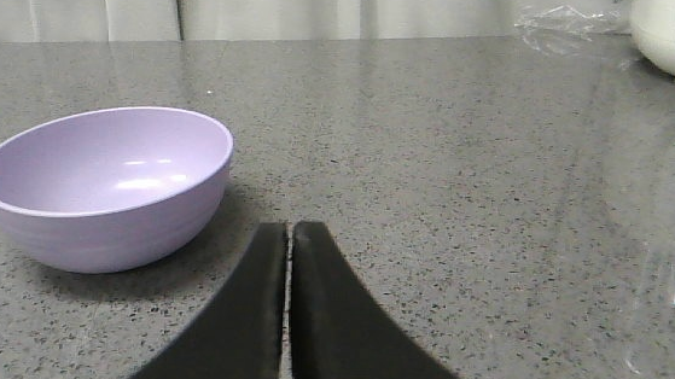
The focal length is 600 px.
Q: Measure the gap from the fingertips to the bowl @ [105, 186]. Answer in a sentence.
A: The bowl @ [105, 186] is 27.7cm away.
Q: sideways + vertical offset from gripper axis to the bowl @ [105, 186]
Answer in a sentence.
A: Shift 11.2cm left and 10.1cm down.
